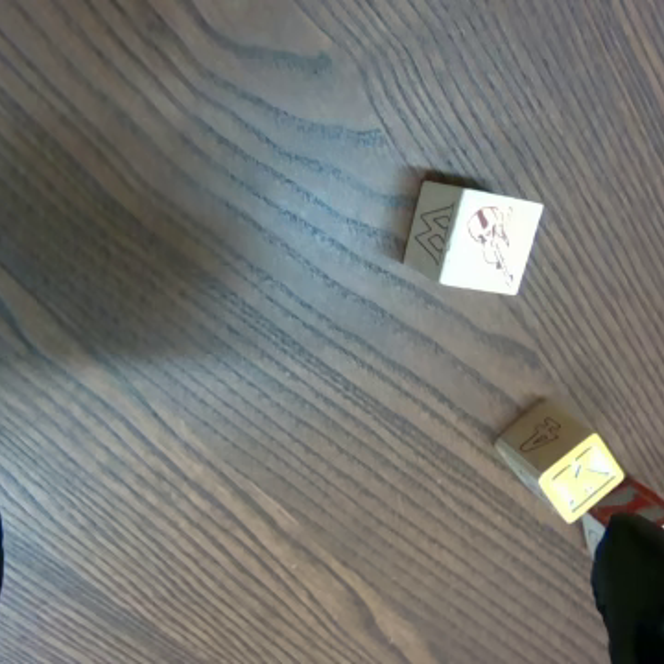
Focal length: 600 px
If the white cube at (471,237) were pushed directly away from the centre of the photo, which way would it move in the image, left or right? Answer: right
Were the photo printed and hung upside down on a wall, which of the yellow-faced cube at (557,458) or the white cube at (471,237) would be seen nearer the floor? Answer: the white cube
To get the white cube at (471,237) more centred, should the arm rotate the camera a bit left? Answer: no
